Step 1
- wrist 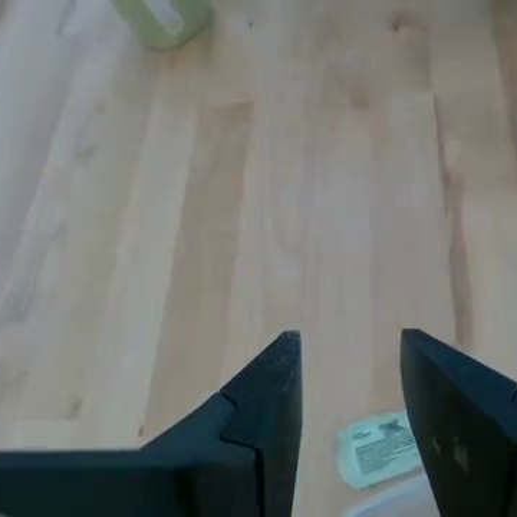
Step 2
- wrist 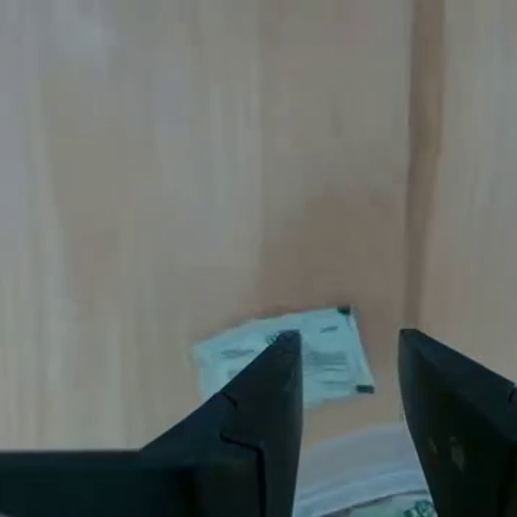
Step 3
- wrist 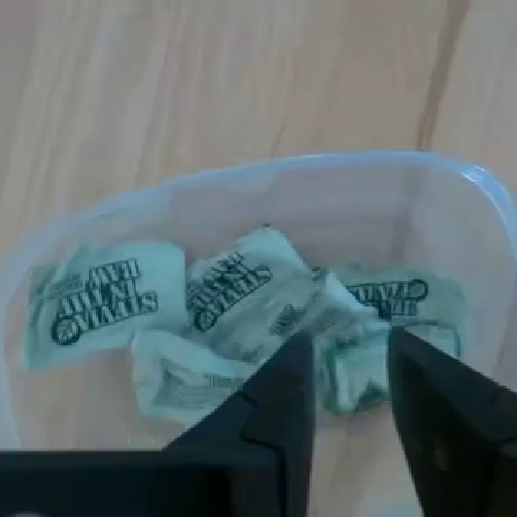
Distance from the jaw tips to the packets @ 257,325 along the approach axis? Approximately 3.1cm.
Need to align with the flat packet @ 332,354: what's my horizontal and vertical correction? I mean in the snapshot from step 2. 0.1cm left / 2.2cm down.
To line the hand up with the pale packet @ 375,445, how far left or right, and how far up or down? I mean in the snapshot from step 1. 2.7cm right / 11.8cm down.
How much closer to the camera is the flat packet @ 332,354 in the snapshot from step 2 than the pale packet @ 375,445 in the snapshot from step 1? 9.5cm.
